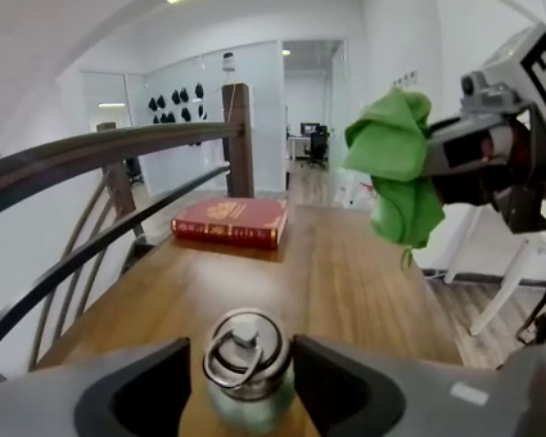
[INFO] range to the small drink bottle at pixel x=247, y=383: 7.0 centimetres
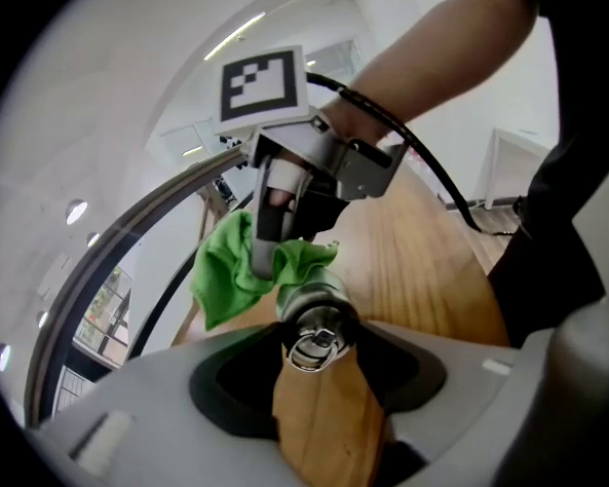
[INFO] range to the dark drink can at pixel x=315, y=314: 8.3 centimetres
